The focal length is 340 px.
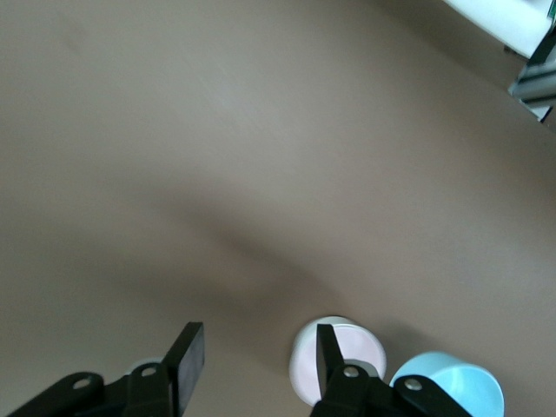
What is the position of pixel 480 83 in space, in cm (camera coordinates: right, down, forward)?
(26.1, -16.8, 43.5)

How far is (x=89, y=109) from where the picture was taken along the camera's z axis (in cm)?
39.0

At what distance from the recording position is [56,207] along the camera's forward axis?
408 mm

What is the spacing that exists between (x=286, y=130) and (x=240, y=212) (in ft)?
0.39

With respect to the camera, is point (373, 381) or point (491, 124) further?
point (491, 124)

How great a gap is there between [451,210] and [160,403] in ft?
1.54

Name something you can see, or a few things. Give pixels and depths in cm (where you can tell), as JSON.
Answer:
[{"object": "blue bowl", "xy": [456, 392]}, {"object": "pale bowl", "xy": [352, 352], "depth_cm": 47.7}]

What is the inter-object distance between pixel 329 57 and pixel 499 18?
0.646 feet

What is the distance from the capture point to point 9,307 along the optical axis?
0.43m

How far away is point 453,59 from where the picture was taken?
0.42 m

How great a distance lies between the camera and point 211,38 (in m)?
0.39

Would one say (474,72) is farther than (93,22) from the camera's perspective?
Yes

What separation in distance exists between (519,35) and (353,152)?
0.751ft

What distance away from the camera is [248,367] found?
48.3cm

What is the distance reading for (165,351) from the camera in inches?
18.17

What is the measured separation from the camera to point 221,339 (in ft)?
1.54

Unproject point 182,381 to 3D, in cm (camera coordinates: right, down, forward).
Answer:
(-3.8, 6.5, 12.8)

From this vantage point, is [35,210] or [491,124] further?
[491,124]
